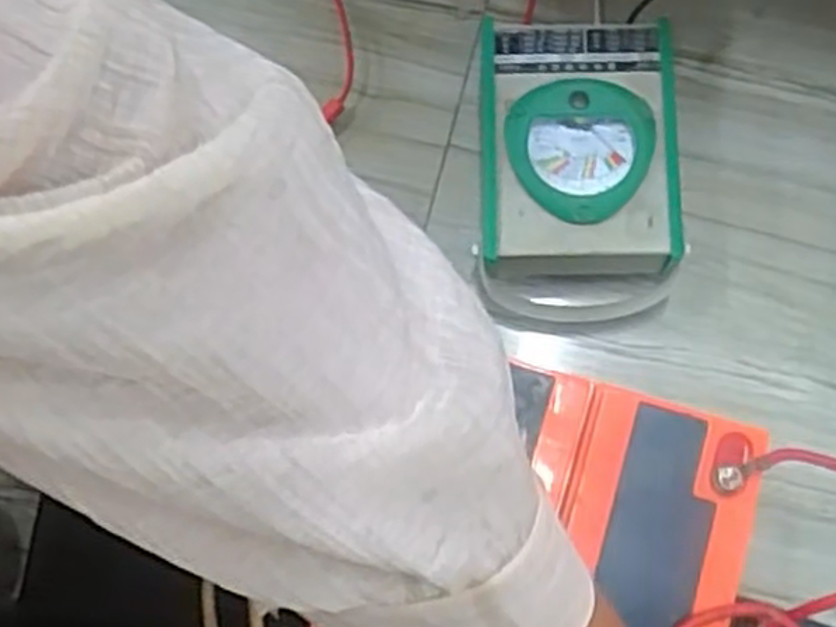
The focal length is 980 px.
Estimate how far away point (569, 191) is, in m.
0.54
